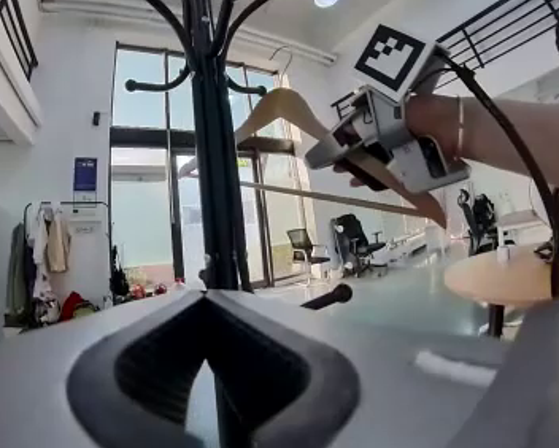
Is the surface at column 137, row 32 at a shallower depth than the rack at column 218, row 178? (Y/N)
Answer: N.
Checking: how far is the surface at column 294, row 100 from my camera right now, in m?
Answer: 0.31
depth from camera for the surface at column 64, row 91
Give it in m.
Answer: 1.93
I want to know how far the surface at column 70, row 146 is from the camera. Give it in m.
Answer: 2.05
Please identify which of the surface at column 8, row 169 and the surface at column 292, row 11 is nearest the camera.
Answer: surface at column 8, row 169
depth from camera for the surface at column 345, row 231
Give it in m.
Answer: 4.60
